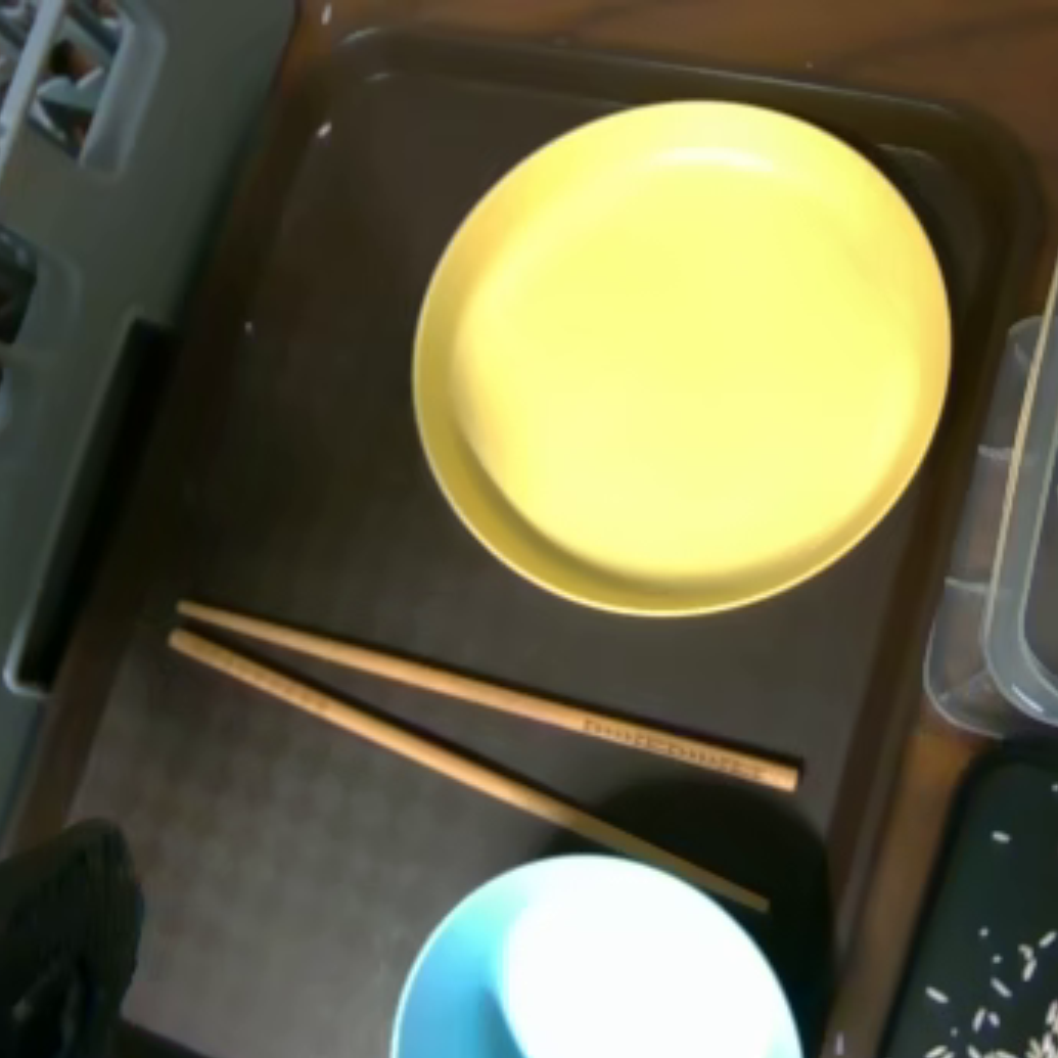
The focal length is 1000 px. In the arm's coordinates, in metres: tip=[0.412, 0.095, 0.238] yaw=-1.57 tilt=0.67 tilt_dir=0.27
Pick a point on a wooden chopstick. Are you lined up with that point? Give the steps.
Wooden chopstick: at (614, 731)
Where the gripper would land if it went straight down: (773, 807)
Error right in the picture ~ -0.053 m
Error up in the picture ~ 0.024 m
Picture right, in the arm's axes = (cos(yaw), sin(yaw)) = (cos(-1.57), sin(-1.57)) = (0.001, -1.000)
Picture up, in the arm's axes = (-sin(yaw), cos(yaw)) = (1.000, 0.001)
Move = error right * picture right + error up * picture up = -0.053 * (0.001, -1.000) + 0.024 * (1.000, 0.001) = (0.024, 0.053) m
New position = tip + move = (0.412, 0.095) + (0.024, 0.053) = (0.436, 0.148) m
Distance to move = sqrt(0.024**2 + 0.053**2) = 0.058 m
Lined up (within 0.02 m)? 0.058 >= 0.02, so no
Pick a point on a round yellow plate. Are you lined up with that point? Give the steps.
Round yellow plate: at (682, 341)
Where the gripper would land if it went straight down: (773, 807)
Error right in the picture ~ -0.028 m
Error up in the picture ~ 0.163 m
Picture right, in the arm's axes = (cos(yaw), sin(yaw)) = (cos(-1.57), sin(-1.57)) = (0.001, -1.000)
Picture up, in the arm's axes = (-sin(yaw), cos(yaw)) = (1.000, 0.001)
Move = error right * picture right + error up * picture up = -0.028 * (0.001, -1.000) + 0.163 * (1.000, 0.001) = (0.163, 0.028) m
New position = tip + move = (0.412, 0.095) + (0.163, 0.028) = (0.575, 0.123) m
Distance to move = sqrt(0.163**2 + 0.028**2) = 0.165 m
Lined up (within 0.02 m)? 0.165 >= 0.02, so no
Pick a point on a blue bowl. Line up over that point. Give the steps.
Blue bowl: at (587, 930)
Where the gripper would land if it went straight down: (773, 807)
Error right in the picture ~ -0.059 m
Error up in the picture ~ -0.040 m
Picture right, in the arm's axes = (cos(yaw), sin(yaw)) = (cos(-1.57), sin(-1.57)) = (0.001, -1.000)
Picture up, in the arm's axes = (-sin(yaw), cos(yaw)) = (1.000, 0.001)
Move = error right * picture right + error up * picture up = -0.059 * (0.001, -1.000) + (-0.040) * (1.000, 0.001) = (-0.040, 0.059) m
New position = tip + move = (0.412, 0.095) + (-0.040, 0.059) = (0.372, 0.154) m
Distance to move = sqrt((-0.040)**2 + 0.059**2) = 0.071 m
Lined up before the move (within 0.02 m)? 0.071 >= 0.02, so no
